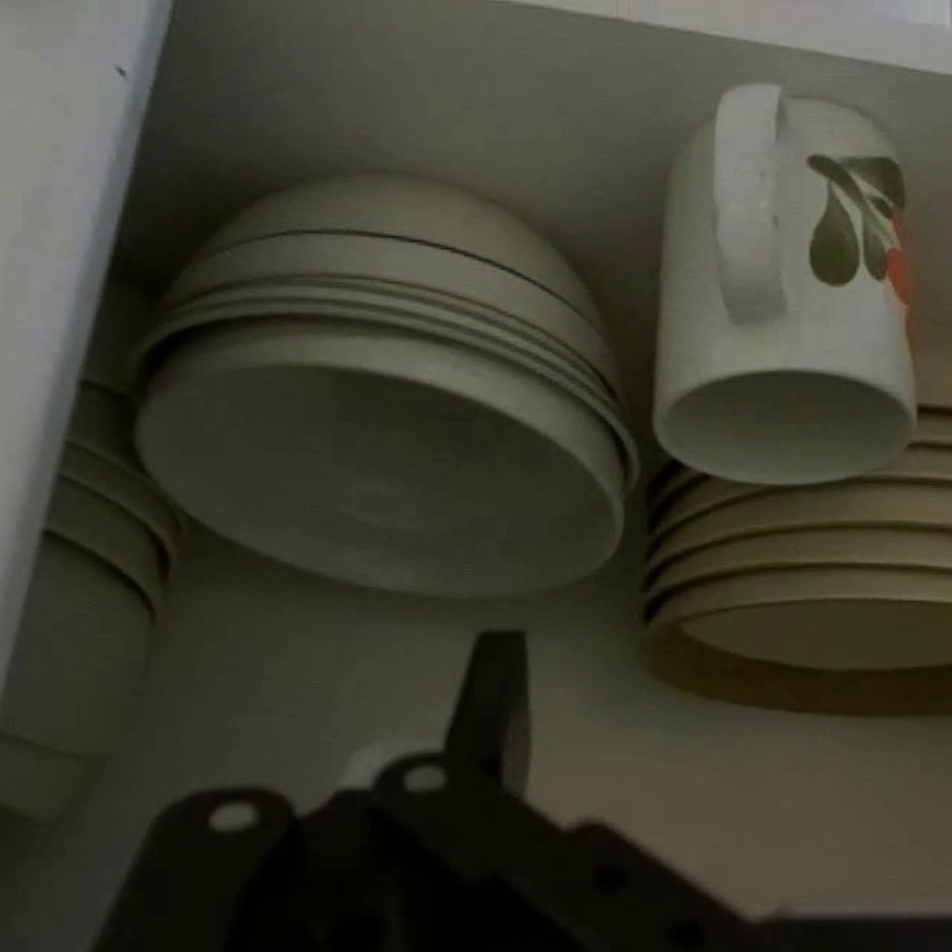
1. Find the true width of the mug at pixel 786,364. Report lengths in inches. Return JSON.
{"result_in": 3.0}
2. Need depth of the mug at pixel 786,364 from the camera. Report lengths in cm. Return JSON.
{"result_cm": 30.5}
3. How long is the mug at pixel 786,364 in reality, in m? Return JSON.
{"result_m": 0.124}
